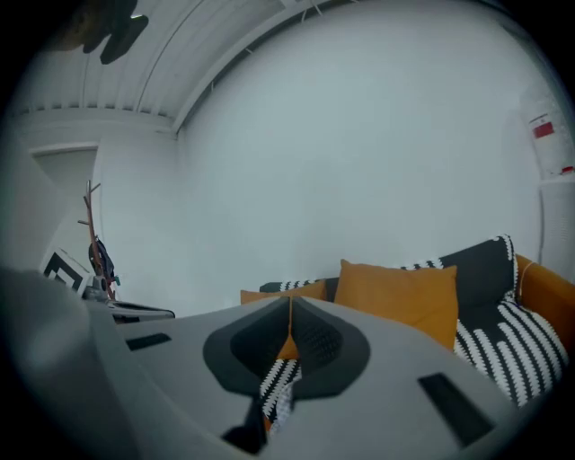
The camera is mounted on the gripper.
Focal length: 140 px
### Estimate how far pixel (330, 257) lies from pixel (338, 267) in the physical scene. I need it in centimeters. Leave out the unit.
6.9

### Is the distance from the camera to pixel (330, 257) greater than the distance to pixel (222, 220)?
Nope.

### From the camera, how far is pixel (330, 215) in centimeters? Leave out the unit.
67.6

